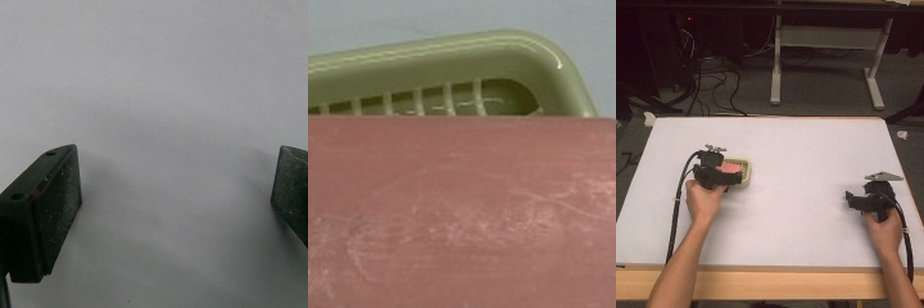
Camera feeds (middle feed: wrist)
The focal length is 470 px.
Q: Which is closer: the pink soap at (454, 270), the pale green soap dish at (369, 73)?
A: The pink soap, it seems.
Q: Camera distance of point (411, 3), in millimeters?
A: Approximately 190 mm.
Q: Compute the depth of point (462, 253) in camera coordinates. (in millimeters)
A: I'd say 71 mm.
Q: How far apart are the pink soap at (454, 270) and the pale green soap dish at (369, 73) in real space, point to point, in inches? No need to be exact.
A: Roughly 3 in.
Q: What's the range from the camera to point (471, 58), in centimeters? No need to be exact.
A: About 14 cm from the camera.
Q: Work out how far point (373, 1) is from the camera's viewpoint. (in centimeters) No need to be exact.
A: Its depth is about 19 cm.
